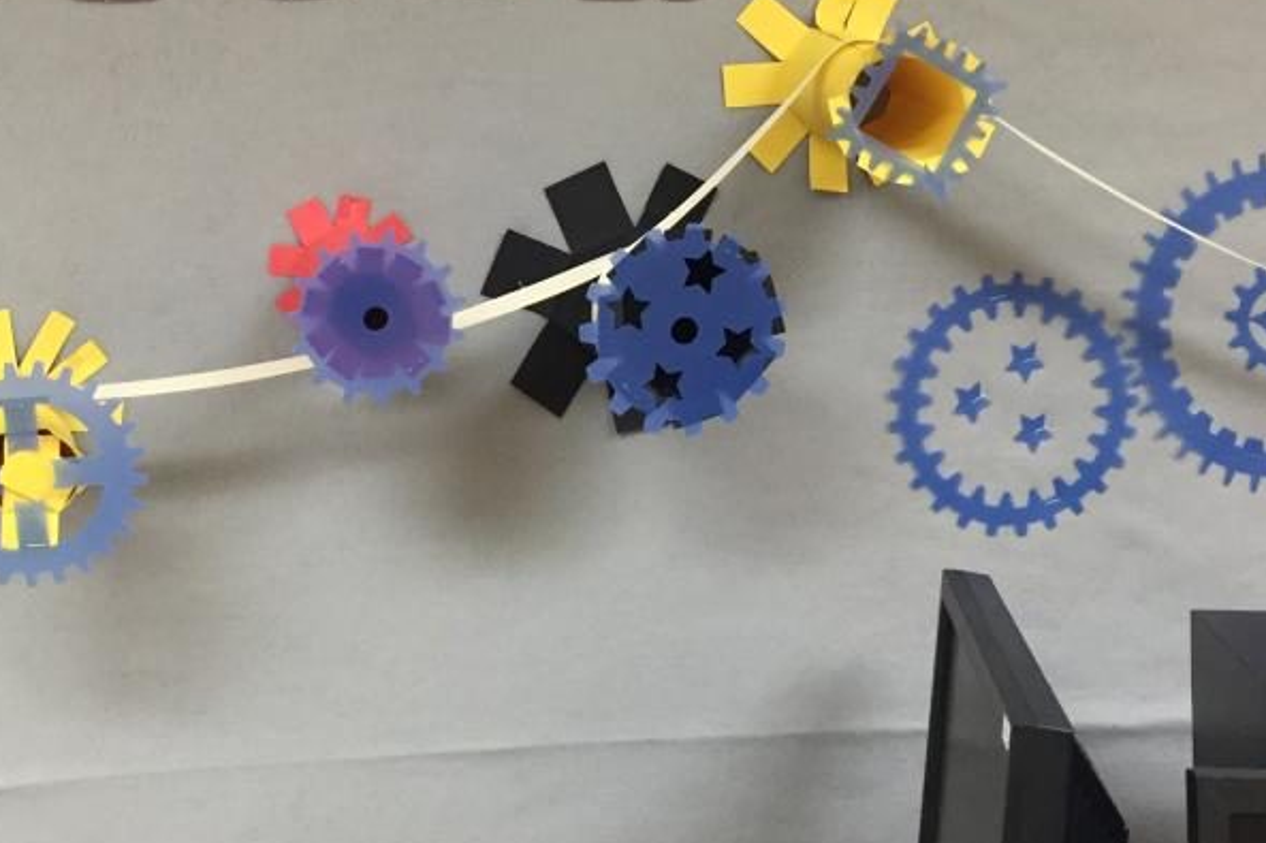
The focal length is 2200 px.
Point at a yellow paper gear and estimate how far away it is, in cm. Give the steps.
Position in the image: (48, 430)
Endpoints: (9, 312), (20, 547)
Apparent span = √((20 − 9)² + (547 − 312)²) = 235 px
Real span ≈ 15.1 cm
Distance = focal length × real span / apparent span = 2200 × 15.1 / 235 = 141.4 cm
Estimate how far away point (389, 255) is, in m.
1.427
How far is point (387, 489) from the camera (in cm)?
148.9
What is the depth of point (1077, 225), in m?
1.538
